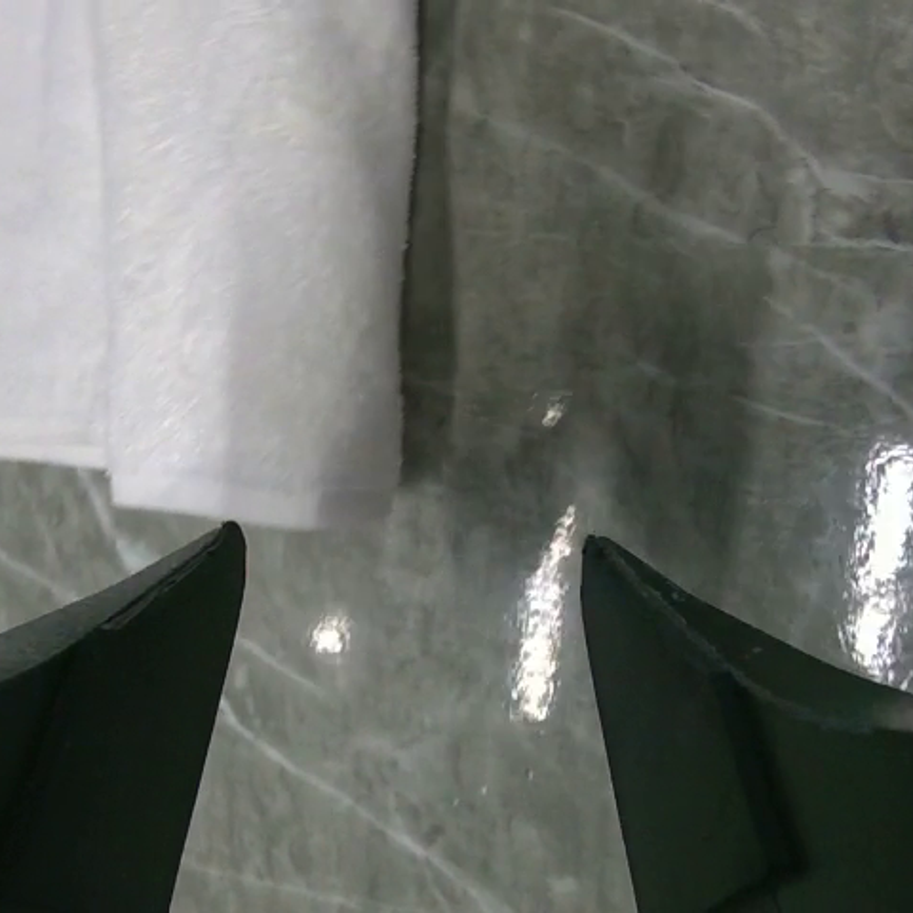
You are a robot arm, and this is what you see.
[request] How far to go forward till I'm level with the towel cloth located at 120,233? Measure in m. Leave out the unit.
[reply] 0.095
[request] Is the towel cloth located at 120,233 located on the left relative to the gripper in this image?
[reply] yes
